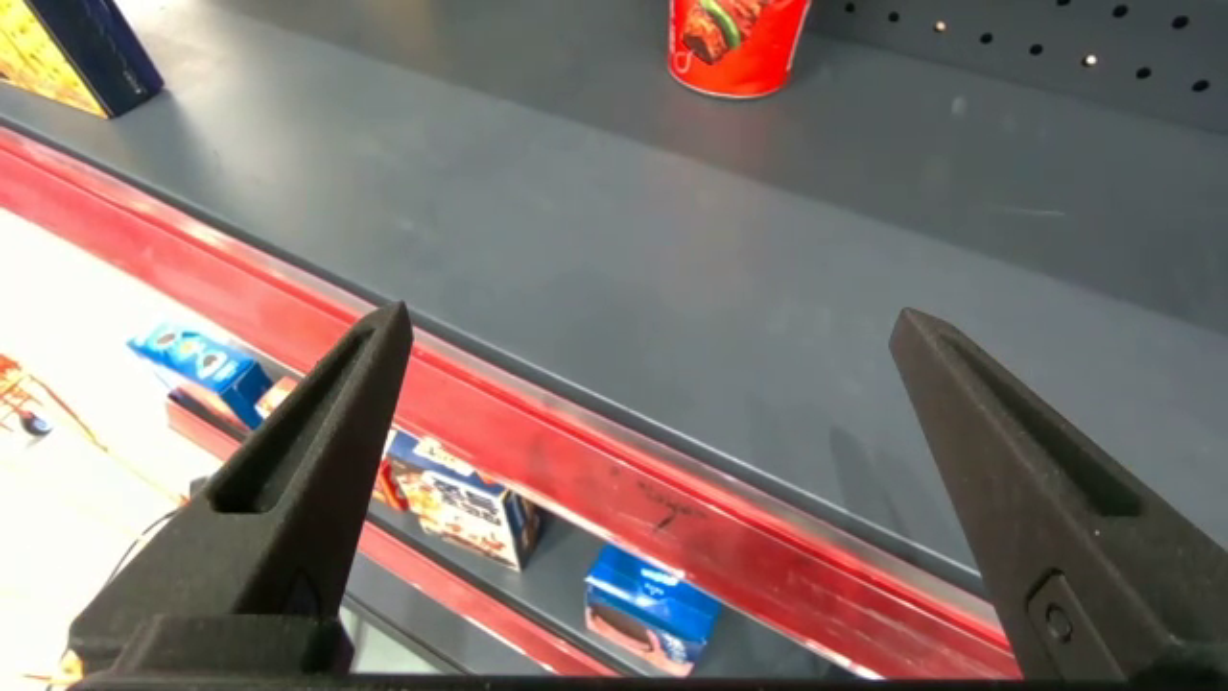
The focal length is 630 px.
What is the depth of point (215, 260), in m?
0.244
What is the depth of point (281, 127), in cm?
29.7
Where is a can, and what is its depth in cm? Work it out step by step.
Location: (735, 37)
Edges: (670, 48), (795, 48)
Apparent size = 795 - 670 = 125 px
Actual size ~ 6.4 cm
Depth = focal length * actual size / apparent size = 630 * 6.4 / 125 = 32.3 cm
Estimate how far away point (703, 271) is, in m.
0.257
